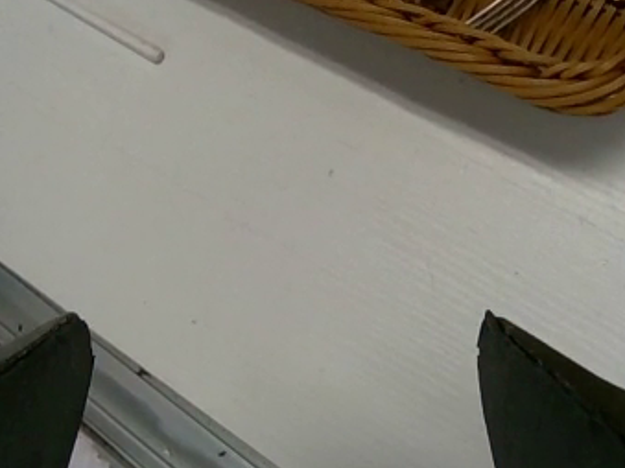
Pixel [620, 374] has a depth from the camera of 0.28 m.
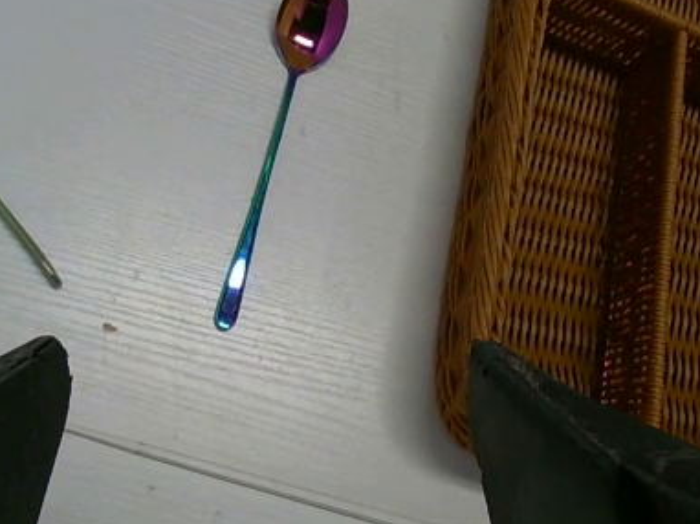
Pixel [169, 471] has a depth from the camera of 0.34 m.
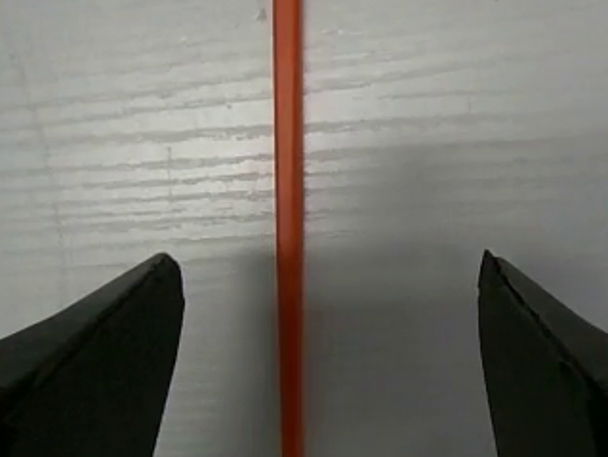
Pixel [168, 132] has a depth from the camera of 0.19 m.
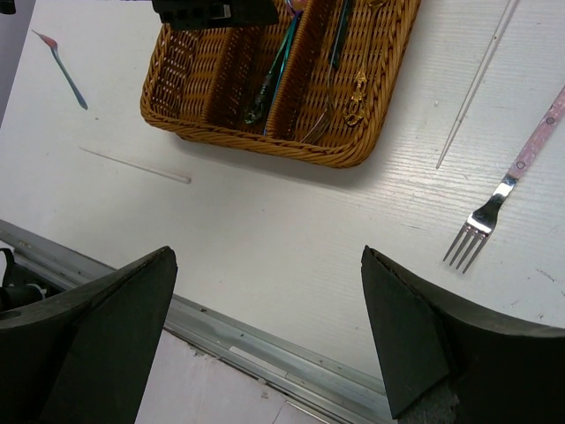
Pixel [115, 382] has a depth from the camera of 0.10 m.
